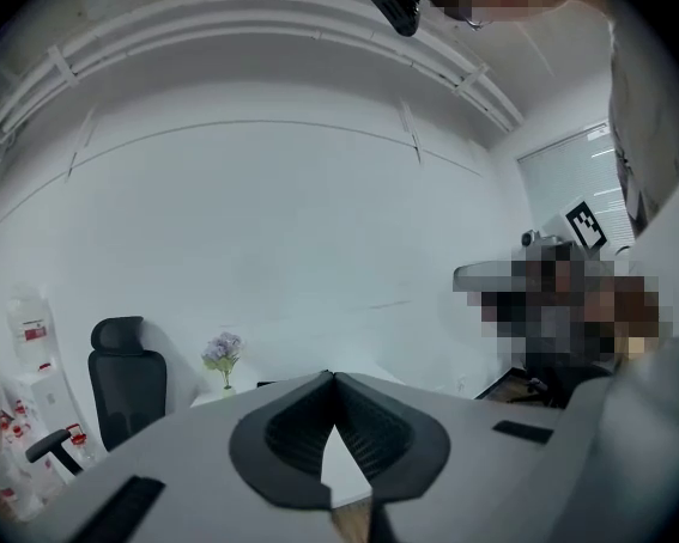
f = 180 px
> What's the as-the-crow-flies distance from the point at x=472, y=382 to the point at x=455, y=174? Report lengths in cm.
About 179.5cm.
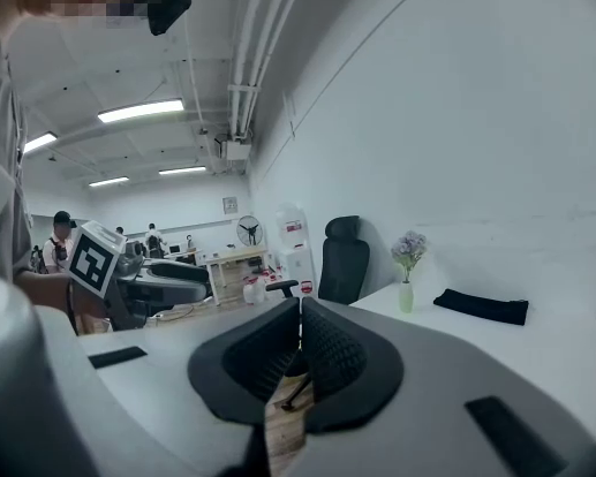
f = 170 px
> What's the as-the-crow-flies distance from the point at x=226, y=203 to the point at x=159, y=250? Report lengths in cm.
About 227.0cm.
